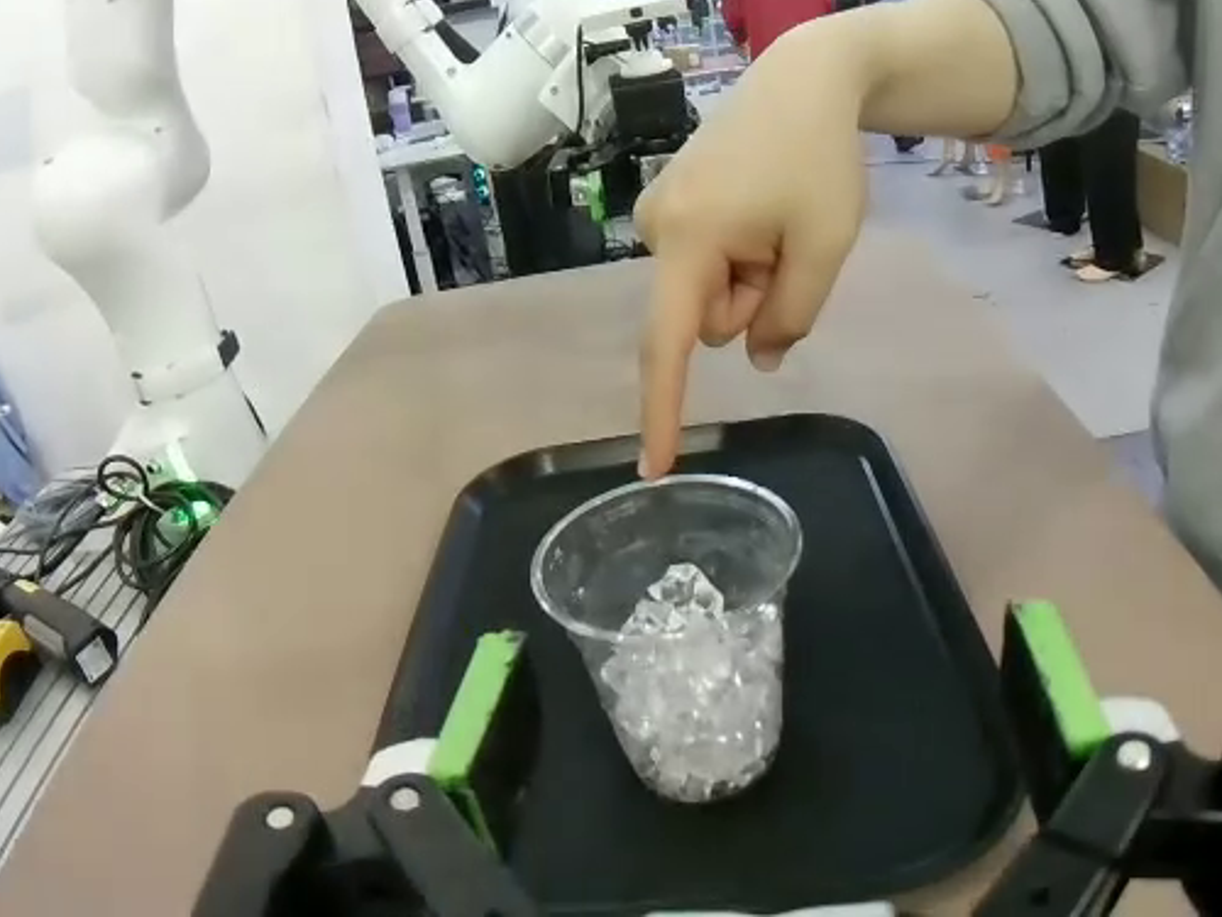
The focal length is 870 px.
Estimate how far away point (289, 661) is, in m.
0.410
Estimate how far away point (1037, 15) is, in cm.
37.7
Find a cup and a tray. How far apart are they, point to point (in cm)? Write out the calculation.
Cup: at (663, 575), depth ≈ 33.0 cm
Tray: at (890, 783), depth ≈ 30.4 cm
Gap across the image ≈ 11.8 cm
Depth gap = 33.0 − 30.4 = 2.6 cm
Straight-line distance = √(gap across the image² + depth gap²) = √(11.8² + 2.6²) = 12.1 cm
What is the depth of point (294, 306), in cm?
179.3
